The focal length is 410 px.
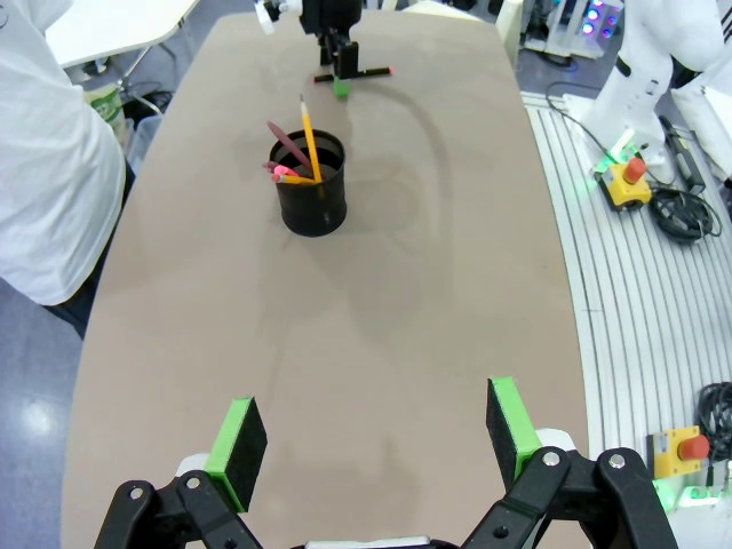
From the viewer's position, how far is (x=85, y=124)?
0.49m

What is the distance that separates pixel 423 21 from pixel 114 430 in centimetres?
88.4

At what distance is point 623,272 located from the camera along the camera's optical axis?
0.64m

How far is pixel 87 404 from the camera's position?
0.40 metres

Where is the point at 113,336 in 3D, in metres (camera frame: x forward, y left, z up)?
(0.435, 0.306, -0.064)

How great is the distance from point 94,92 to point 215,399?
5.563ft

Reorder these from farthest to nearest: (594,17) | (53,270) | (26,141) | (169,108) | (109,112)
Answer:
(594,17)
(109,112)
(169,108)
(53,270)
(26,141)

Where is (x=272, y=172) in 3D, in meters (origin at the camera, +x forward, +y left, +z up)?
(0.399, 0.095, 0.112)

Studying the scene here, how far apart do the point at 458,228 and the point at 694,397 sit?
1.748 ft

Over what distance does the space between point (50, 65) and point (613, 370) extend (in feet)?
3.13

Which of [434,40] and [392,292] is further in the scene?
[434,40]

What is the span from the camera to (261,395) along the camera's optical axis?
416 mm

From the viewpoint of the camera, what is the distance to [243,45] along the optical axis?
0.68 meters

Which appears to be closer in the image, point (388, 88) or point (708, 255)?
point (388, 88)

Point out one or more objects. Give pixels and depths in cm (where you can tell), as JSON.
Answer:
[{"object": "yellow-orange pencil", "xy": [309, 138], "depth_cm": 40.6}, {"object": "ribbed floor mat", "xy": [639, 285], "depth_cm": 63.5}, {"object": "black mesh pen holder", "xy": [311, 197]}, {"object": "reddish-brown pen", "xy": [283, 135], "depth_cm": 42.6}]

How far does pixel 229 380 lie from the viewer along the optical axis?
42.2 centimetres

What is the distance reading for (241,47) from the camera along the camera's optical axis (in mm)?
679

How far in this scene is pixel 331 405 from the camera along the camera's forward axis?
0.41 metres
